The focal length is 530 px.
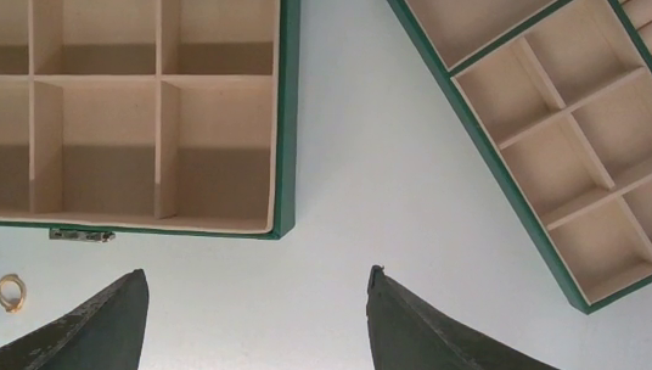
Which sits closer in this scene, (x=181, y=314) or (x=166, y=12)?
(x=166, y=12)

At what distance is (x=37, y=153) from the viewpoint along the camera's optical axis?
0.966 ft

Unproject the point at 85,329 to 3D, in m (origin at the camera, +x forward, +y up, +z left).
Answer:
(0.093, -0.027, 0.045)

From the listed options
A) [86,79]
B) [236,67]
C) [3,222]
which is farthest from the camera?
[236,67]

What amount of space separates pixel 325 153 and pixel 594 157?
142 millimetres

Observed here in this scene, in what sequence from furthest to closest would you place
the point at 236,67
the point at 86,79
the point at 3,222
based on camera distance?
the point at 236,67 → the point at 86,79 → the point at 3,222

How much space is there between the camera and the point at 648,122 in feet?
0.973

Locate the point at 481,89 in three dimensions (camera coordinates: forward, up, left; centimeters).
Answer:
(30.4, 5.2, -8.3)

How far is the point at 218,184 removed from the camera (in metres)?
0.319

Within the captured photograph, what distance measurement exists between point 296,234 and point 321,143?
5.7 centimetres

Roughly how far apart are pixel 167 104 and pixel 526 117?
0.200m

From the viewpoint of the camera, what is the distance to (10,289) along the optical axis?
33.4 cm

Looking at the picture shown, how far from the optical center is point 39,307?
33.3 centimetres

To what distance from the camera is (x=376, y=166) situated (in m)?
0.318

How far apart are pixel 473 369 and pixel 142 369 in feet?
0.987

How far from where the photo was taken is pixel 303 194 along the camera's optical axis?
0.320 m

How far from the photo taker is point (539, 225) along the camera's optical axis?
292 millimetres

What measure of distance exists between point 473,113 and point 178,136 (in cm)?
17.0

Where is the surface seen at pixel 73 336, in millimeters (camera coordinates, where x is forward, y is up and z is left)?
(89, -28, 46)

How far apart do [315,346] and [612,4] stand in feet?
0.799

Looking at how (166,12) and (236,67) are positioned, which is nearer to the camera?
(166,12)

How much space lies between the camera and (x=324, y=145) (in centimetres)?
31.9

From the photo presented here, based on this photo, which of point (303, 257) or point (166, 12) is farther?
point (303, 257)
